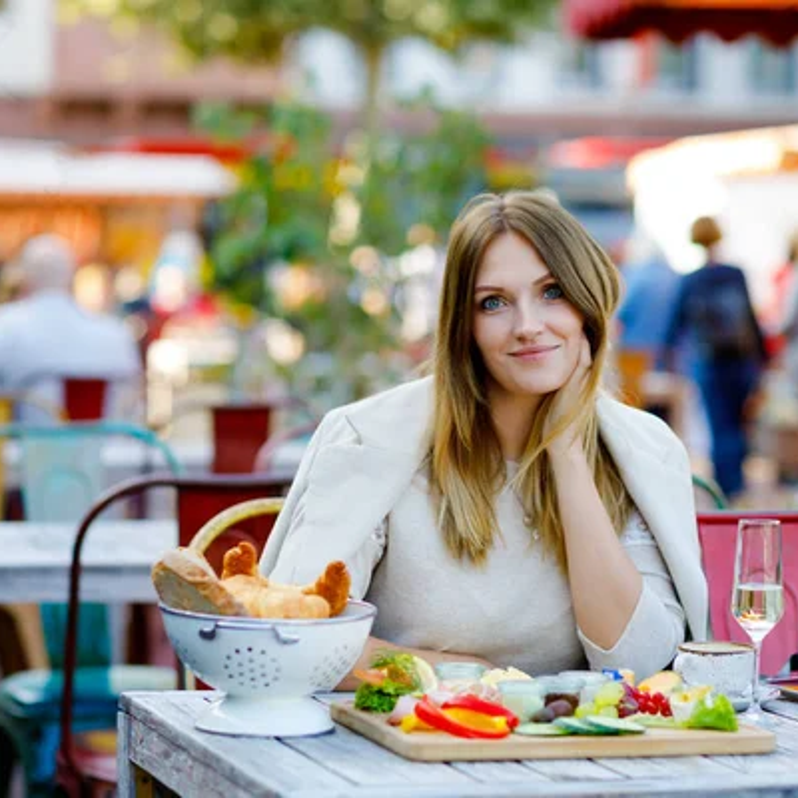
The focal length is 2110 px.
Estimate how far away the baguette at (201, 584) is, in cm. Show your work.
Endpoints: (176, 547), (231, 616)
Actual size ≈ 11.0 cm
Size in pixels = √((231 − 176)² + (616 − 547)²) = 88 px
Depth = focal length × actual size / size in pixels = 2110 × 11.0 / 88 = 263.8 cm
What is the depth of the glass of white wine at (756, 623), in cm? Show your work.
Endpoints: (758, 518), (756, 719)
Actual size ≈ 28.5 cm
Size in pixels = √((758 − 756)² + (719 − 518)²) = 201 px
Depth = focal length × actual size / size in pixels = 2110 × 28.5 / 201 = 299.2 cm
